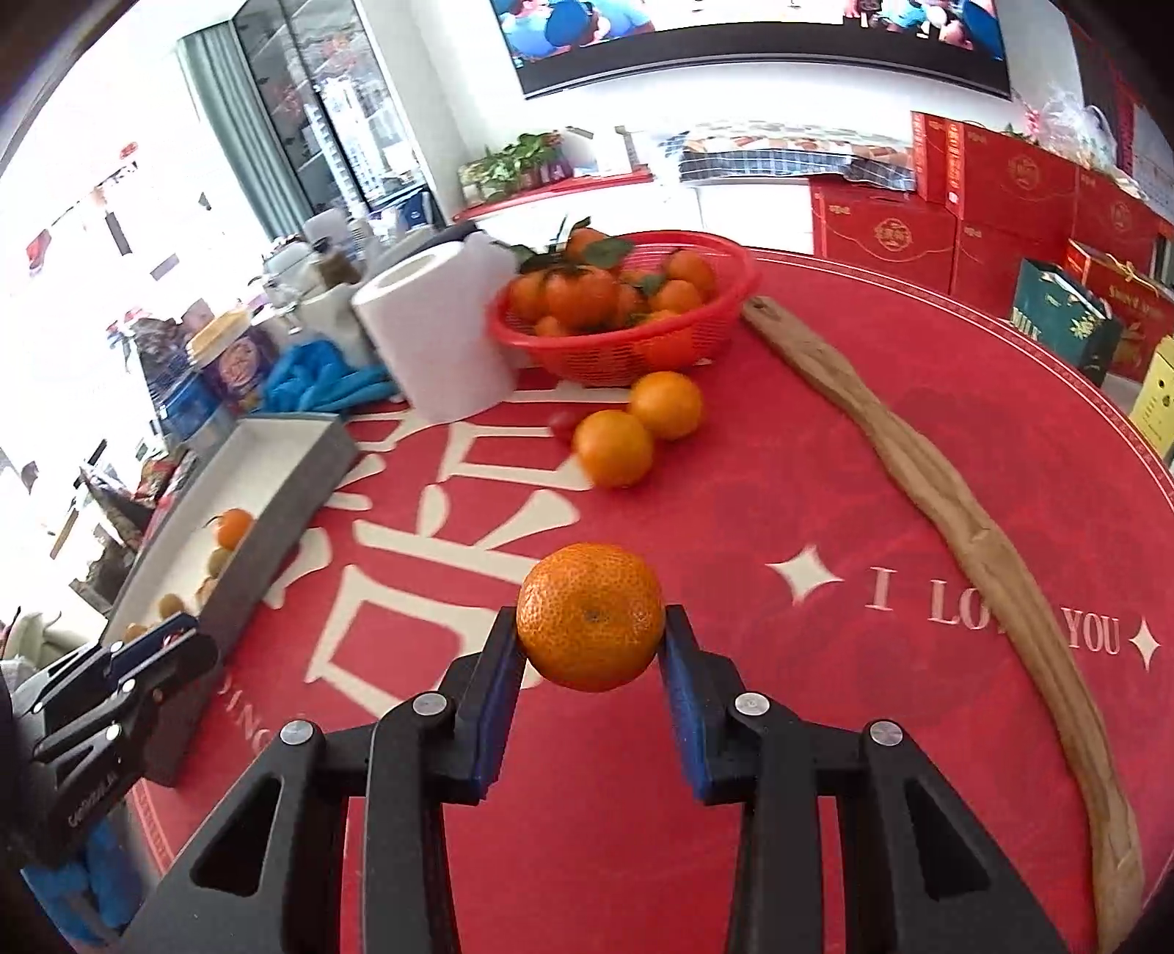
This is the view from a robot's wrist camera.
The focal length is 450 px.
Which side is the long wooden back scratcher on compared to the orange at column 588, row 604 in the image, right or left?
right

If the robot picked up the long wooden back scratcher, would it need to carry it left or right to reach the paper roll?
left

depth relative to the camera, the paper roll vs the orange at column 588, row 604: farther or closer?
farther

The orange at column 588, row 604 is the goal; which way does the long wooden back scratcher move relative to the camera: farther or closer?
closer

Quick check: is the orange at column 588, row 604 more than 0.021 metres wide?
yes

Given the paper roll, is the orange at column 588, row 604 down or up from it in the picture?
down

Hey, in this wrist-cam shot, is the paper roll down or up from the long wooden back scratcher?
up

